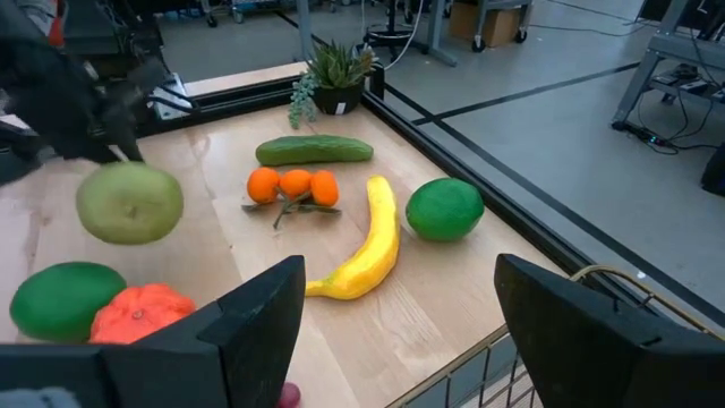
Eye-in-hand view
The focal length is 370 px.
Tapping the green pear on its left side as the camera sees it: will that move the green pear away from the green fruit at (444,209)?
No.
Which side of the green fruit at (444,209) is the inner side, facing the green pear, in the image, left or right?
Left.
